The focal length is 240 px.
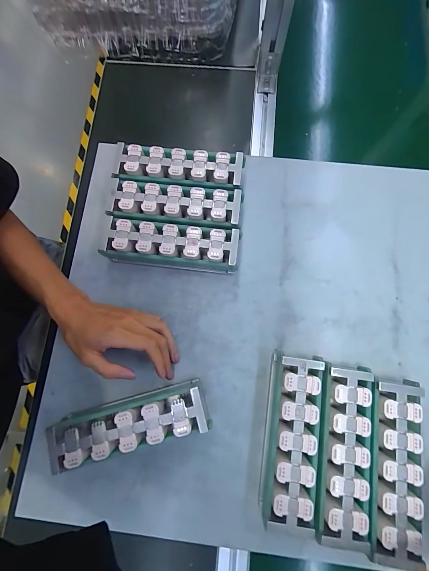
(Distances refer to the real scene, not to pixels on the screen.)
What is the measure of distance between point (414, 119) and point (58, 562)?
34.77 inches

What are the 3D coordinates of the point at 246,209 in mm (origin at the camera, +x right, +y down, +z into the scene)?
(51, -123, 390)

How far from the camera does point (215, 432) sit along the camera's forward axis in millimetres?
330

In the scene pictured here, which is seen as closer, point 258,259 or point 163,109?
point 258,259

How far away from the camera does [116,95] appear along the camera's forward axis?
537 millimetres

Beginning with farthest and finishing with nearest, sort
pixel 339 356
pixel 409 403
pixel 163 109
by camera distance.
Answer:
pixel 163 109 > pixel 339 356 > pixel 409 403

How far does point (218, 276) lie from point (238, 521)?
317 mm

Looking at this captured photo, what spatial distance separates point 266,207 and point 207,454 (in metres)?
0.370

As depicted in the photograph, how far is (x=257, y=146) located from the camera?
1.473 ft

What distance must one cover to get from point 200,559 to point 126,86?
84.0 centimetres

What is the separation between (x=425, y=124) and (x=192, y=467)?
0.780 m

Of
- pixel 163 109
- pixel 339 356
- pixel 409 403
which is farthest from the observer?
pixel 163 109

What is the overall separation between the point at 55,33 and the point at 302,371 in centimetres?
75.4

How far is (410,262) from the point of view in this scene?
0.370 metres

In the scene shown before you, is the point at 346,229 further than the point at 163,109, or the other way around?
the point at 163,109

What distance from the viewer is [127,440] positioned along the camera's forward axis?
28.6 cm

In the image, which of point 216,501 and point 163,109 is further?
point 163,109

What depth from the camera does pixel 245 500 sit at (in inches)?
12.13

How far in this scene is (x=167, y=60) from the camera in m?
0.472

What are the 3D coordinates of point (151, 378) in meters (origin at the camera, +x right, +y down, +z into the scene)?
(-0.089, 0.131, 0.341)

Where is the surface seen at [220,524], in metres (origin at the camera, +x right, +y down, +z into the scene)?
(0.007, 0.300, 0.304)

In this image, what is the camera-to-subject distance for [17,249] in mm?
348

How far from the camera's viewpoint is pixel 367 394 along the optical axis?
290 millimetres
